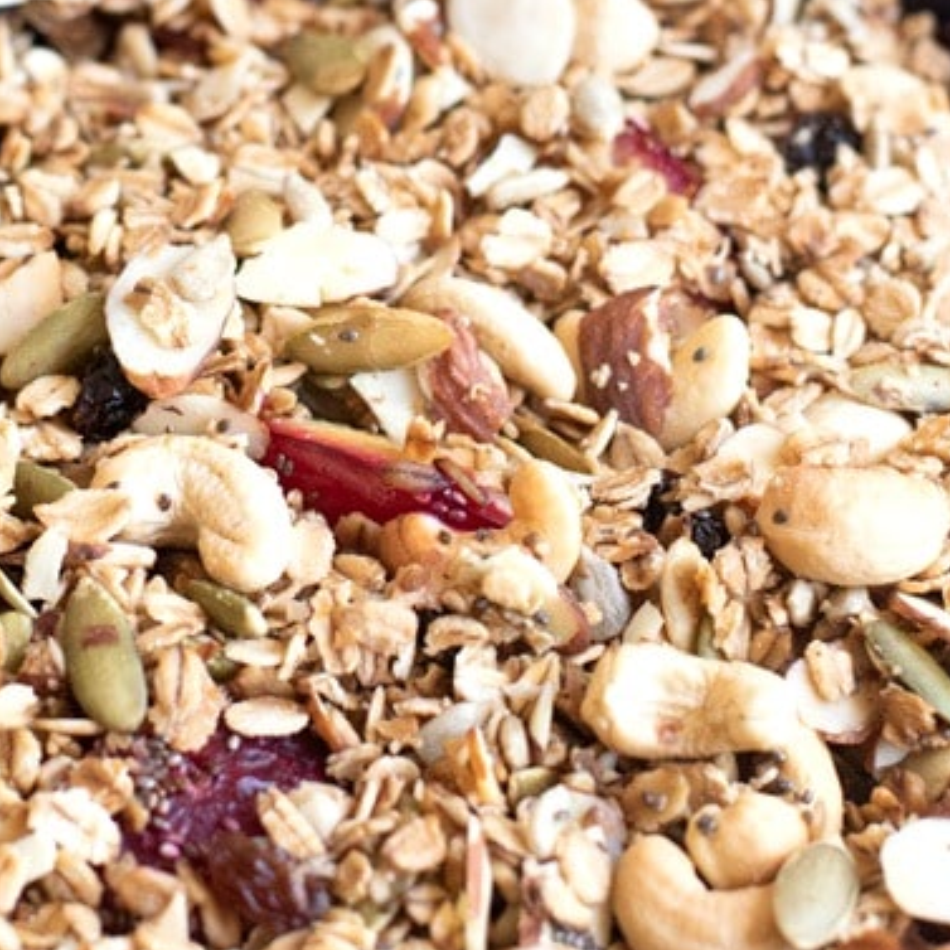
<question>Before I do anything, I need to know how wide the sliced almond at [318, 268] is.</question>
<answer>0.9 cm</answer>
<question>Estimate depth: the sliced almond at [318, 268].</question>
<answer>40.0 cm</answer>
